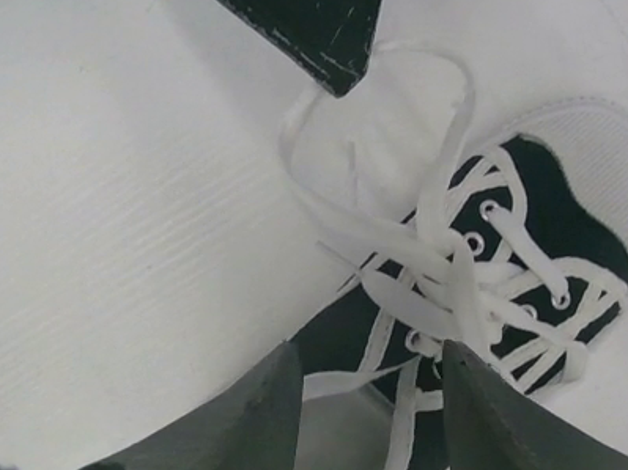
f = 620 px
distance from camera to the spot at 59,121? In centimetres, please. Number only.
27.4
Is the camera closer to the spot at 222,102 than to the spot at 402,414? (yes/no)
No
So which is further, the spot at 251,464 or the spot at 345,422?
spot at 345,422
